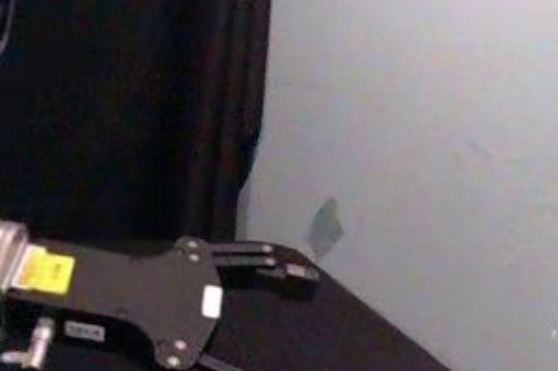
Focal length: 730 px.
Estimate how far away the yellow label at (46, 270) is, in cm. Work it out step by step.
Physical size: about 2.3 cm
Opposite edges: (22, 265), (71, 277)
Size in the image = sqrt((71 - 22)^2 + (277 - 265)^2) = 50 px
Distance = focal length * physical size / size in the image = 730 * 2.3 / 50 = 33.6 cm
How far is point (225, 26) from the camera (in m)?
0.928
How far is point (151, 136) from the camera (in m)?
1.002
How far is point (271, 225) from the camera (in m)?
0.944
